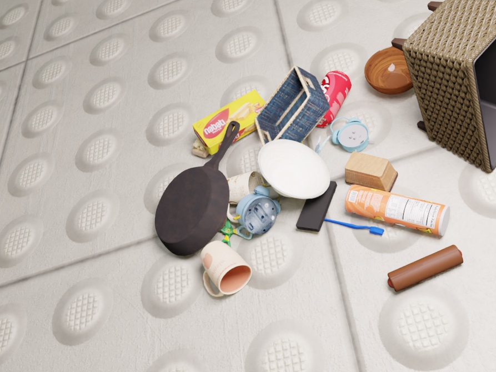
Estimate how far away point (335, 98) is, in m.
1.267
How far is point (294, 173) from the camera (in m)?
1.146
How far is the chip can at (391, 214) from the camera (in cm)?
107.3
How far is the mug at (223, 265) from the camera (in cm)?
112.4
